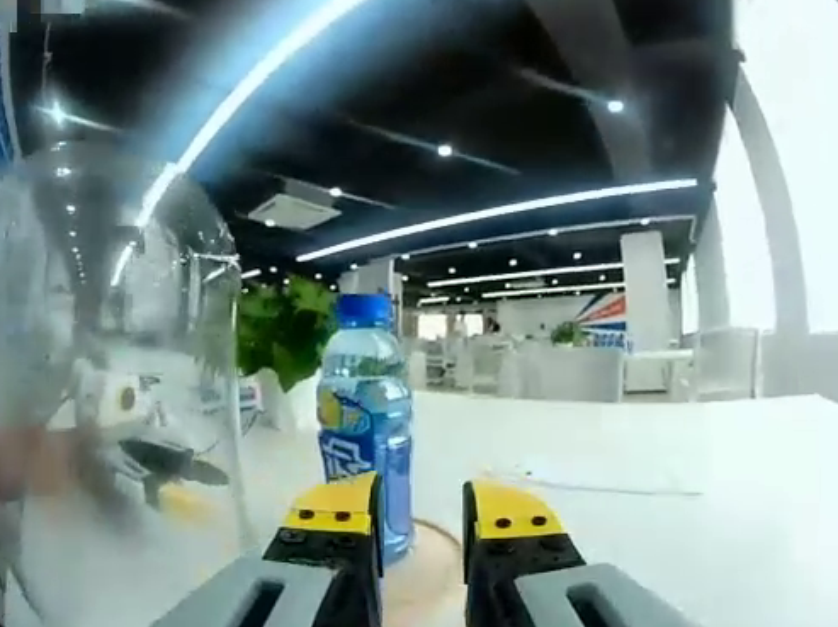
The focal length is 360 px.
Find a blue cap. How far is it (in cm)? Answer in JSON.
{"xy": [356, 310], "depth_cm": 24.4}
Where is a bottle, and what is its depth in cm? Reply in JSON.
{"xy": [364, 395], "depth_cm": 22.4}
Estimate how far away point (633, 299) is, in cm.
439.5
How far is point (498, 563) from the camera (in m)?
0.061
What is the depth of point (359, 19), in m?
1.764
